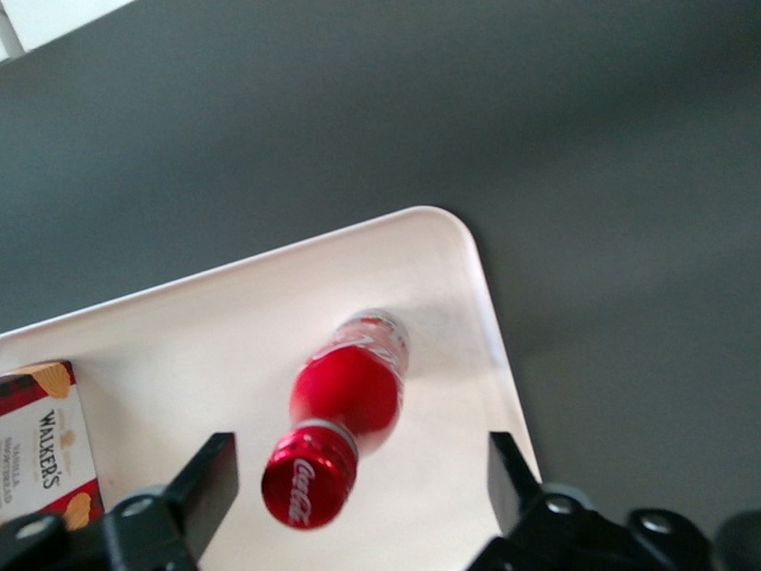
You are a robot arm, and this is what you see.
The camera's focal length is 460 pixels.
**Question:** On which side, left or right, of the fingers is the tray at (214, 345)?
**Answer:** left

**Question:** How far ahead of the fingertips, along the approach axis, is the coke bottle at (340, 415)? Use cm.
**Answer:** 1.5cm

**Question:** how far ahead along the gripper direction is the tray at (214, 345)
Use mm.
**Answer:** 169mm

